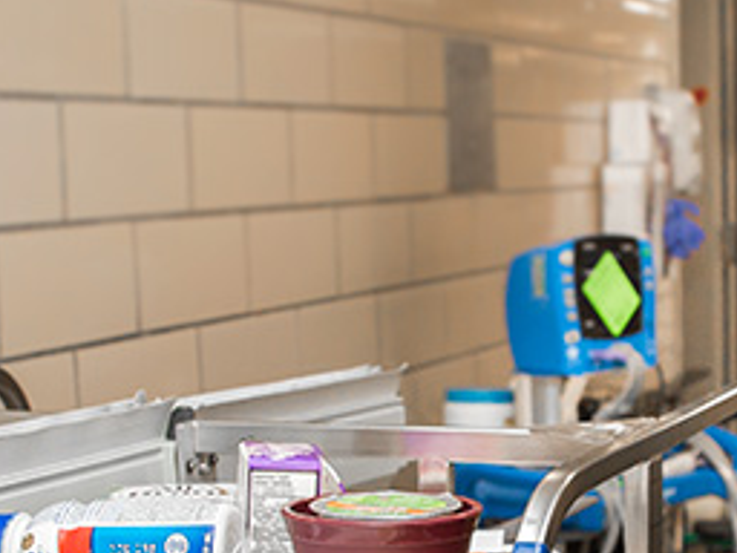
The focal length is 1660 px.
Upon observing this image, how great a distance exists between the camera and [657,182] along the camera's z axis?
16.3 ft

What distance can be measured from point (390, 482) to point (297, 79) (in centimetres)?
126

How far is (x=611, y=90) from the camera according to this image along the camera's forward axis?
16.2 feet

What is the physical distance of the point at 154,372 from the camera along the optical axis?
9.15 ft

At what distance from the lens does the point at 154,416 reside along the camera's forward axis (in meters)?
1.61

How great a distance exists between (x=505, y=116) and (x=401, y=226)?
0.62 metres

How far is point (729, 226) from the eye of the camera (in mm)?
6369

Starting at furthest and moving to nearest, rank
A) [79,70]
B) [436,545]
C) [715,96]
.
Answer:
[715,96]
[79,70]
[436,545]

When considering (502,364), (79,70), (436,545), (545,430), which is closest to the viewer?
(436,545)

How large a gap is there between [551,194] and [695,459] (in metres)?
0.96

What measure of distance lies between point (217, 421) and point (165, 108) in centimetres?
128

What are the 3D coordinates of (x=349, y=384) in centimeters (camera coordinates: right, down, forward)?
(-2, 12, 178)

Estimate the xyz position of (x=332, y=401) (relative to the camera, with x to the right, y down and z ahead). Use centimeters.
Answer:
(-4, 13, 175)

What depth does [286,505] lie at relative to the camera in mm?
1356

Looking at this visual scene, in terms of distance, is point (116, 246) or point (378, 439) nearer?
point (378, 439)

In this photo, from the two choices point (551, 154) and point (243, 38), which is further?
point (551, 154)

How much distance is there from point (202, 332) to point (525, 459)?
1.46 m

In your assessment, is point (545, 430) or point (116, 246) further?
point (116, 246)

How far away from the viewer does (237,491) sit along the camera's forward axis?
1.42m

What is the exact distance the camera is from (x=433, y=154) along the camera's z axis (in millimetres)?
3775

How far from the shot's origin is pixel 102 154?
8.72ft

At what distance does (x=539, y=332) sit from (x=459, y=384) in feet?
3.53

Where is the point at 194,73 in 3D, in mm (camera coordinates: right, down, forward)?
(-290, -343, 2886)
